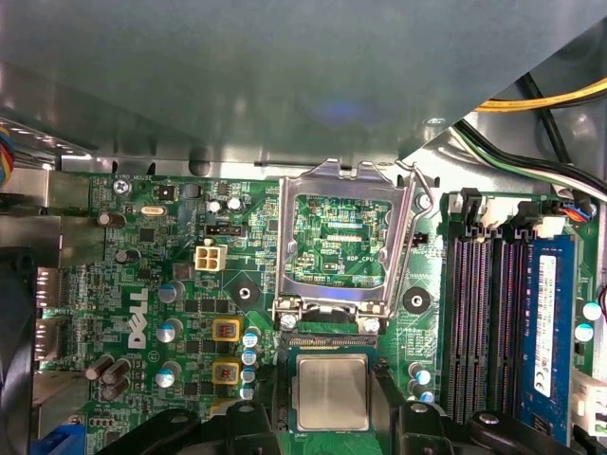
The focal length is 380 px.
range to the cpu at (x=332, y=391) (cm): 15.7
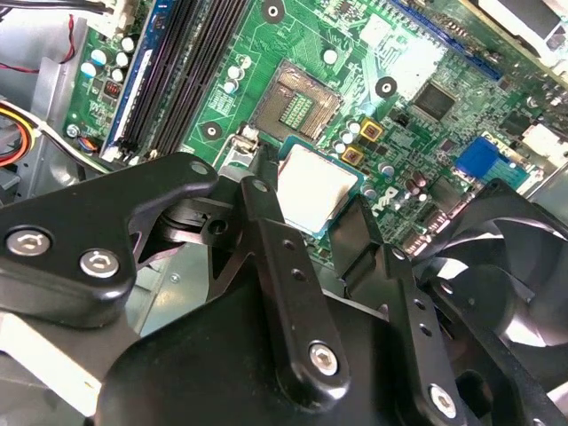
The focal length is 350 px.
range to the green motherboard at (x=417, y=53) (cm): 19.2
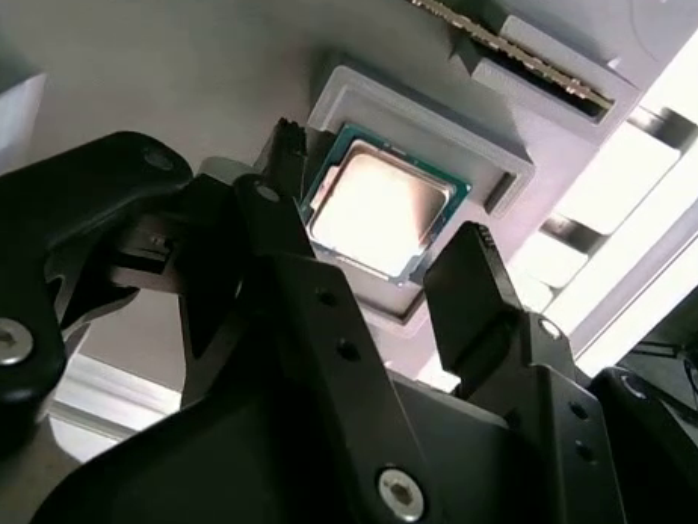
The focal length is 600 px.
range to the point at (x=509, y=213) (cm): 17.4
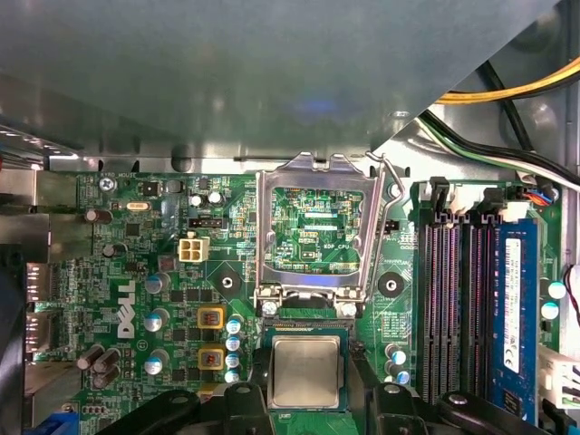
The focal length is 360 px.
range to the green mobo at (x=163, y=273) (cm): 16.4
